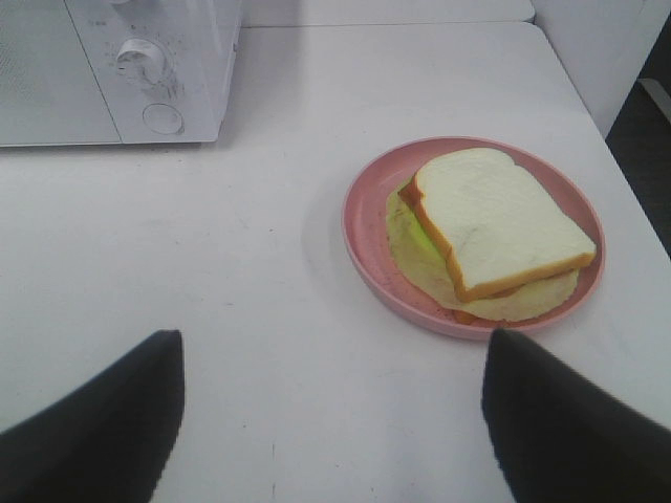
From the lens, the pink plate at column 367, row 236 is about 450 mm away.
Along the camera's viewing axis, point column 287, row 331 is 402 mm out.
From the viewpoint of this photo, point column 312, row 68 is 628 mm away.
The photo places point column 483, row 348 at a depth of 392 mm.
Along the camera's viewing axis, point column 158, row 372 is 102 mm out.
